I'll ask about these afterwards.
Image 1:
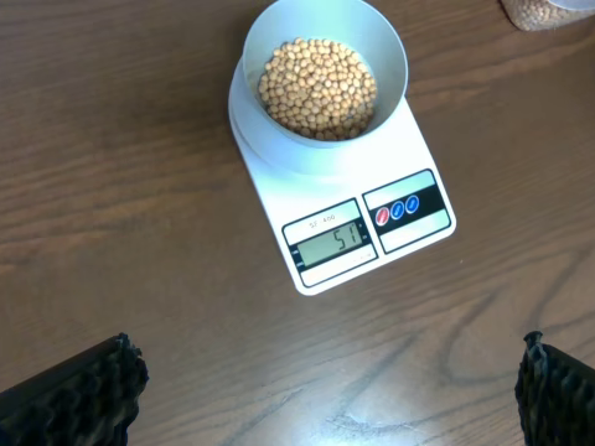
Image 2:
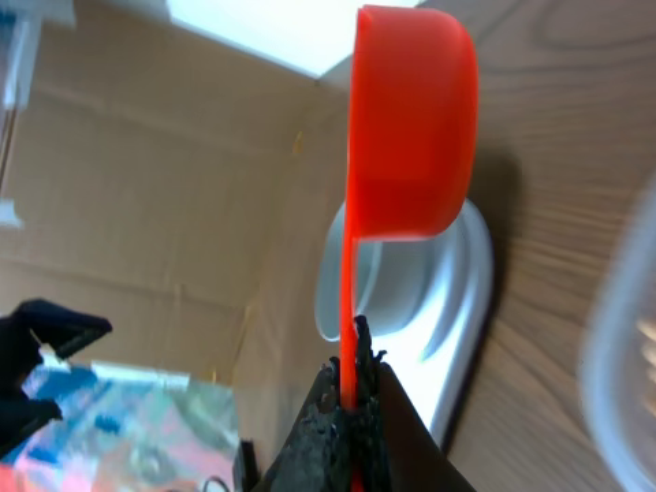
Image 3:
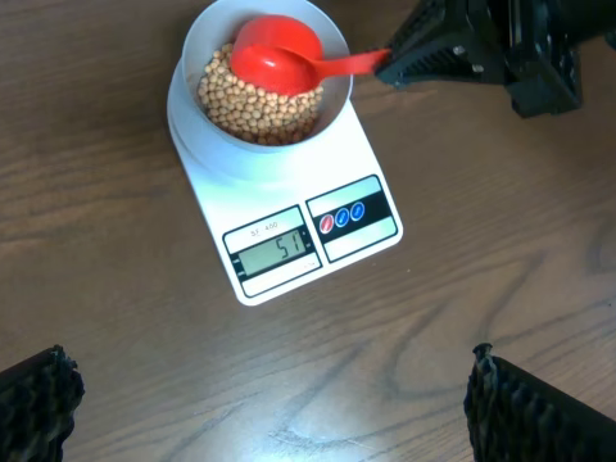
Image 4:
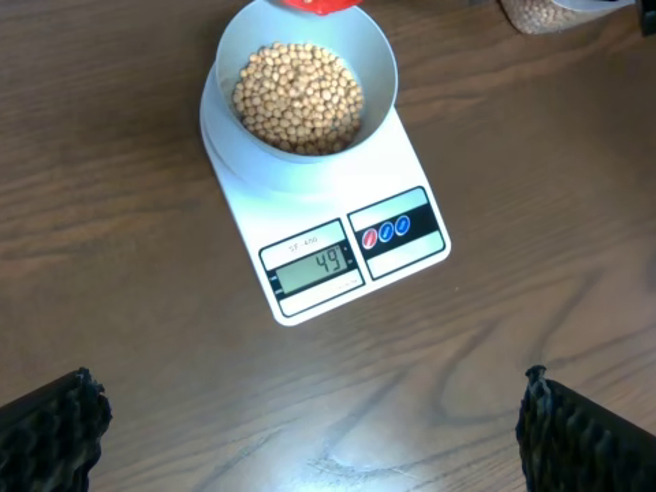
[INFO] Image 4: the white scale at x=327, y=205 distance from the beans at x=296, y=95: 8.3 centimetres.
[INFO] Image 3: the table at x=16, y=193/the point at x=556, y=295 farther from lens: The point at x=556, y=295.
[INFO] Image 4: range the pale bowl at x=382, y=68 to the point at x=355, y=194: 9.2 centimetres.
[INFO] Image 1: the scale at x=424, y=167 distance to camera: 34.5 centimetres.
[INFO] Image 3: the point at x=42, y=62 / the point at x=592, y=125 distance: 52.6 centimetres.
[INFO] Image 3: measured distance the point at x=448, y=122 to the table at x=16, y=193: 38.5 centimetres.
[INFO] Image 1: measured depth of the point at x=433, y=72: 38.3 centimetres.
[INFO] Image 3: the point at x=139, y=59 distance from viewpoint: 35.1 centimetres.
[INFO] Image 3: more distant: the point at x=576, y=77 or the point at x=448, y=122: The point at x=448, y=122.
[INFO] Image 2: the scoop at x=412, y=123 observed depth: 10.0 centimetres.
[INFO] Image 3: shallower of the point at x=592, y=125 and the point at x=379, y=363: The point at x=379, y=363.
